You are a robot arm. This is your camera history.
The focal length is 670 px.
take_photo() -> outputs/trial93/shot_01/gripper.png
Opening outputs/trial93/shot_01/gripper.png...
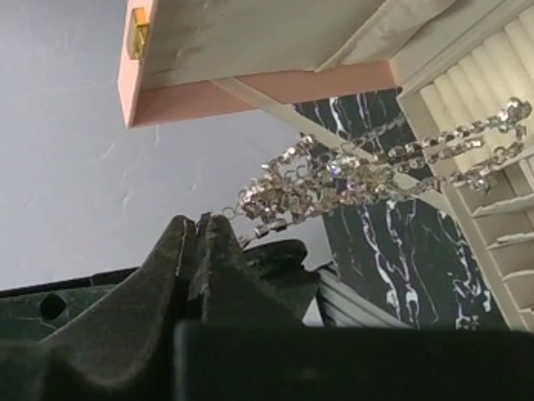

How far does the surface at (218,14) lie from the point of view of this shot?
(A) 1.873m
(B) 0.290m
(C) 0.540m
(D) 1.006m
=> B
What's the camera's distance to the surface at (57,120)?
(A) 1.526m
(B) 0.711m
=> B
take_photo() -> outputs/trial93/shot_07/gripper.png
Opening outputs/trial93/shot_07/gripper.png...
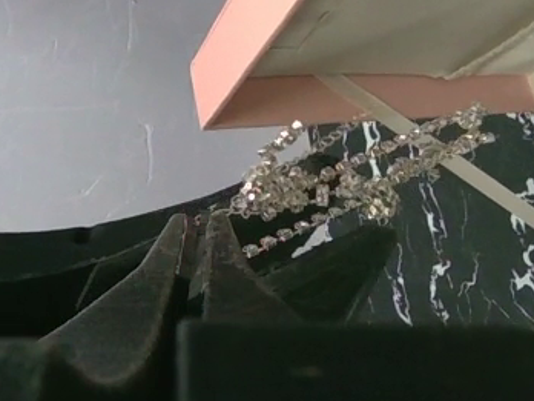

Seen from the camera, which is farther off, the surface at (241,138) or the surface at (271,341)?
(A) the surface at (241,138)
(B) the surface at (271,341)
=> A
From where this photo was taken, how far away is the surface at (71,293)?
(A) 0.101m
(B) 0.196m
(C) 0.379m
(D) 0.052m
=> B
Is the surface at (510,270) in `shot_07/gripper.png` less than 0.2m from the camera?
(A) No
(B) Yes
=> A
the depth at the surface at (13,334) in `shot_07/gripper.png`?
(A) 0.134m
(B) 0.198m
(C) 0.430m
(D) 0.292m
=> B
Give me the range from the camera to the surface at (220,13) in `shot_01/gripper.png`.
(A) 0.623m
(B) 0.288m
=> B
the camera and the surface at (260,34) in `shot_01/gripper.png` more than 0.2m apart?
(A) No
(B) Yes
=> B
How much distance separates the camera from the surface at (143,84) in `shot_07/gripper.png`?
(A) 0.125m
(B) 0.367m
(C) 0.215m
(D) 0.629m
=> D
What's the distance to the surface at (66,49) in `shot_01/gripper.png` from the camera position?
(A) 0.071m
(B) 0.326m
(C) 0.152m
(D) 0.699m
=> D
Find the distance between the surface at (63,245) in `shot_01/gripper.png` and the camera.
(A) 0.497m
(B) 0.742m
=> B
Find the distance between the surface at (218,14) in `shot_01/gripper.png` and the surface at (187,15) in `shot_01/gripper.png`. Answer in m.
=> 0.018m
